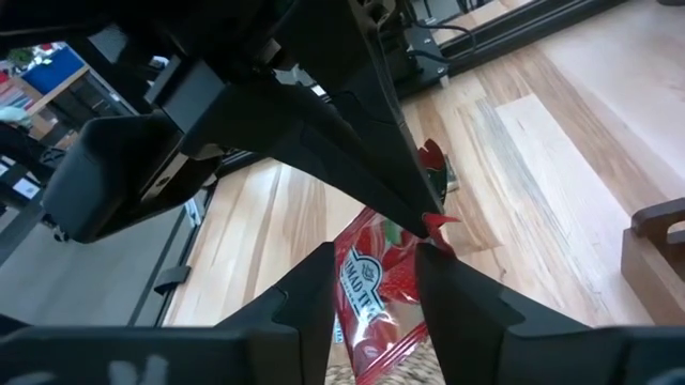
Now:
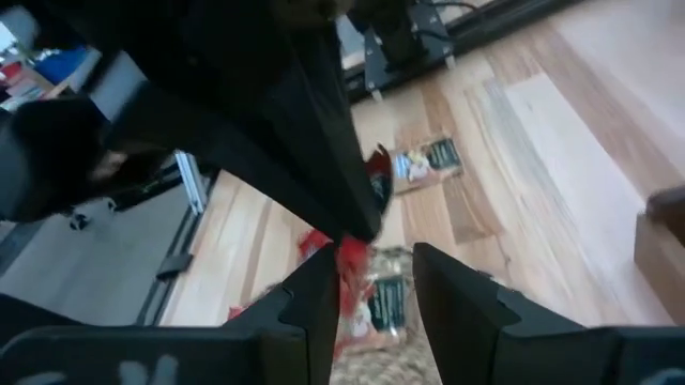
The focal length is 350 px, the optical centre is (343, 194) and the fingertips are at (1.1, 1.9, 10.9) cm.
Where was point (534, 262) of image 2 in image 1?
[528, 274]
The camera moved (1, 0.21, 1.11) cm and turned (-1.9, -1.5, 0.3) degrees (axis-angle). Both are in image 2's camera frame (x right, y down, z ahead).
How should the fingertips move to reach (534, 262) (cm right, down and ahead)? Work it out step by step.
In image 1: (528, 274)
Lens distortion: small
Without the rotation = (528, 274) rotated by (1.9, 1.5, -0.3) degrees = (539, 262)
Parallax in x = 539 - 534 = 5 px, too small to triangulate
Depth by eye ≈ 25.0 cm
Right of the camera ≈ 13.8 cm
Down from the camera ≈ 4.9 cm
From the fingertips = (right, down, depth) - fingertips = (13.8, 4.9, 25.0) - (1.1, 1.9, 10.9) = (12.7, 3.0, 14.1) cm
If I closed now, would that point be between the fingertips? no
